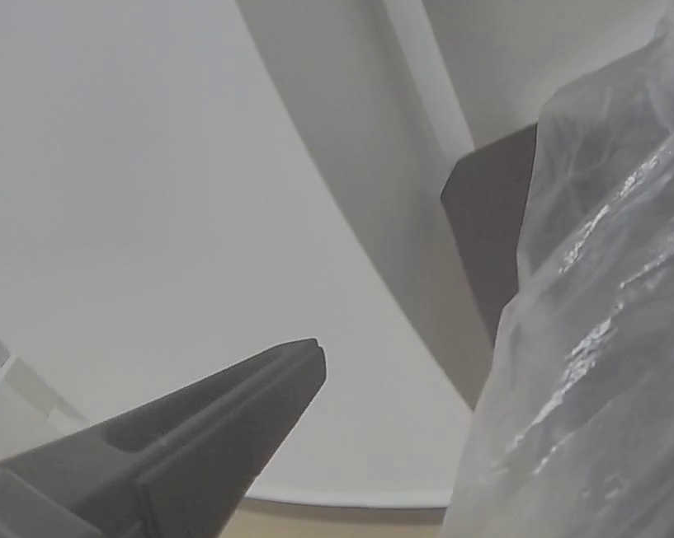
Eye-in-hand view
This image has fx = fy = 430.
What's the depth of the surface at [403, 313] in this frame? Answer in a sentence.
The depth of the surface at [403, 313] is 245 mm.
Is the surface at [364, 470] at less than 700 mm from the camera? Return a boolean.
True
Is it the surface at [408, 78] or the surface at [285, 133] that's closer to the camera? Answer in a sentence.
In the comparison between the surface at [408, 78] and the surface at [285, 133], the closer to the camera is the surface at [285, 133].
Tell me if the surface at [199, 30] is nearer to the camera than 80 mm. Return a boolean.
False
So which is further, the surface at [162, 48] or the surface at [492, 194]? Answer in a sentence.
Between the surface at [162, 48] and the surface at [492, 194], the greater distance from the camera belongs to the surface at [492, 194].
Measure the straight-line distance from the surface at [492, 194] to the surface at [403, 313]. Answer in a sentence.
The direct distance between the surface at [492, 194] and the surface at [403, 313] works out to 93 mm.
